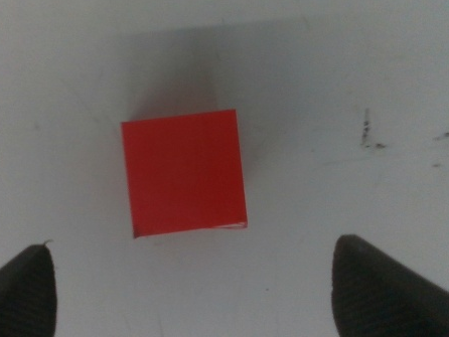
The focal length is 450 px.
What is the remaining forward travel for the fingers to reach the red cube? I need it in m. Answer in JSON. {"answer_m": 0.072}
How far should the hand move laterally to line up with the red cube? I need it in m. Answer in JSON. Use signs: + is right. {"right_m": -0.004}
